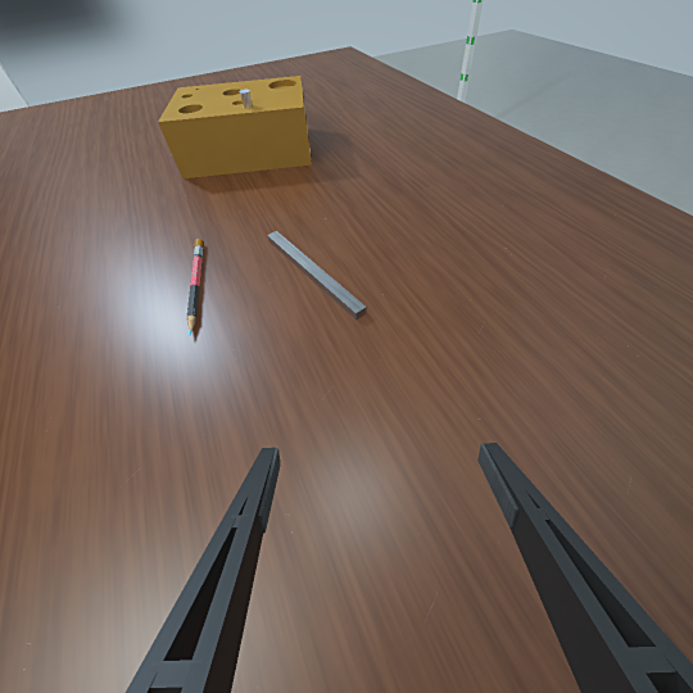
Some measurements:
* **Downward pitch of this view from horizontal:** 52°
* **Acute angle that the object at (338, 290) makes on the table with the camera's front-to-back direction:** 33°
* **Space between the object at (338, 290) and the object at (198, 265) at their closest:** 7.5 centimeters
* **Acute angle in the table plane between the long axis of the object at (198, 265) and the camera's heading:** 7°
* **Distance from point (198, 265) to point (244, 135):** 23.1 centimeters
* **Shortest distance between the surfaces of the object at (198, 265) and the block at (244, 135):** 17.4 centimeters
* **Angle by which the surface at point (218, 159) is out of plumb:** 0°
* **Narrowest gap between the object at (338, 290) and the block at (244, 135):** 17.7 centimeters
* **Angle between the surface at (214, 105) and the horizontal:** 0°
